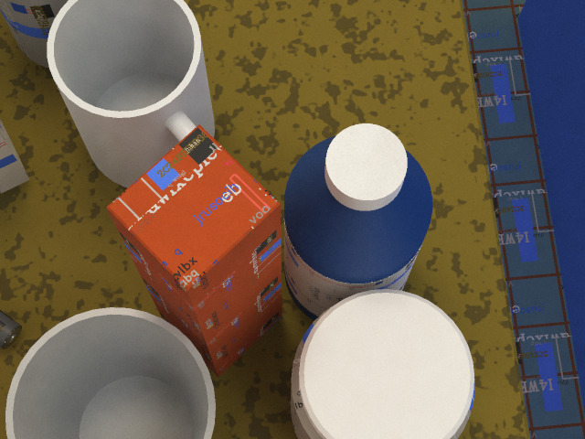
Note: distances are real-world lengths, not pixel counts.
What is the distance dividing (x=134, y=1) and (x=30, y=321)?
0.546 feet

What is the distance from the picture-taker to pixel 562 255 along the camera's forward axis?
1.344m

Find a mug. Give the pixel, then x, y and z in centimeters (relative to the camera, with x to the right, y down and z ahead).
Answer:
(130, 76), at (-8.5, -7.5, 60.1)

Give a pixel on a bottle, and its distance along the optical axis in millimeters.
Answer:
(353, 218), 437 millimeters

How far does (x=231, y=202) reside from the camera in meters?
0.389

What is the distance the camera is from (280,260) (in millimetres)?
460

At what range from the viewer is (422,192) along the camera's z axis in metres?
0.459

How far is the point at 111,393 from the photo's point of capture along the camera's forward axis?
55.3cm

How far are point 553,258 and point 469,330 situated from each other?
0.827 metres

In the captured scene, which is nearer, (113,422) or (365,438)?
(365,438)

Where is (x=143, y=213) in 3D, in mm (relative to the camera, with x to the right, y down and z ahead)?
(-50, -2, 387)

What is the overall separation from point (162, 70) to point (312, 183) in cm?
18.0

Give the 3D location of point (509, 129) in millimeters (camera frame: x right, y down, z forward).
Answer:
(268, -111, 1410)

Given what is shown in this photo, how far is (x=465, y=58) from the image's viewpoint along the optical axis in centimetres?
60.9

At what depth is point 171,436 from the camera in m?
0.547

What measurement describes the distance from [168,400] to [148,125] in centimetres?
13.7

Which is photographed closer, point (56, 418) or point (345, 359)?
point (345, 359)

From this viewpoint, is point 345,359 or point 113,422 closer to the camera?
point 345,359

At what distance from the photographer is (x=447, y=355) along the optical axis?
1.516 ft
